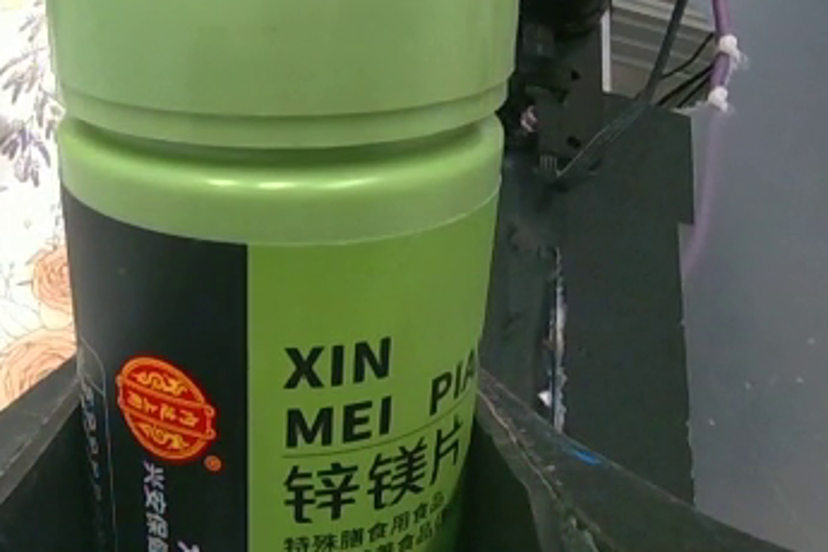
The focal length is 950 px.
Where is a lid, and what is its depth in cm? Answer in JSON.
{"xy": [224, 25], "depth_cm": 7.8}
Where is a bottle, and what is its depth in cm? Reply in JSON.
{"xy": [284, 73], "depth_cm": 7.9}
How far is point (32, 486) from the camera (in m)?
0.098
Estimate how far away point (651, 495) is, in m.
0.090
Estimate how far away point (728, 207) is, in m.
0.426
